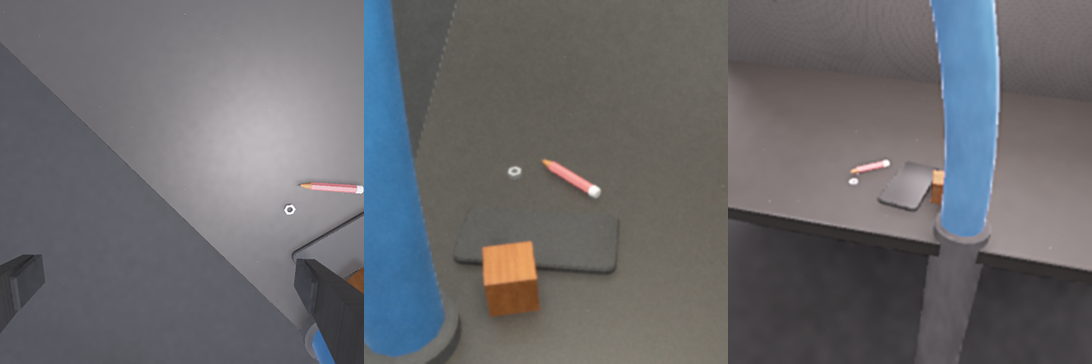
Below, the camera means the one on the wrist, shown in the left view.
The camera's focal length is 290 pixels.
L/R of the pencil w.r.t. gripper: Right
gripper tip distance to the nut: 33.3 centimeters
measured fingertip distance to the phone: 38.9 centimeters
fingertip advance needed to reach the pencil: 28.4 centimeters
